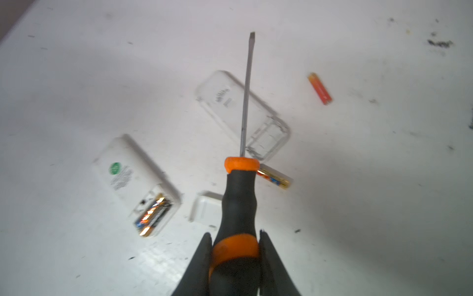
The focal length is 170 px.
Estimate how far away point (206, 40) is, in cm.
27.3
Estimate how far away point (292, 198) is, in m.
0.188
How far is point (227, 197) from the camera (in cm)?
8.7
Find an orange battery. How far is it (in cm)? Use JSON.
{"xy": [326, 99], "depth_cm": 20.5}
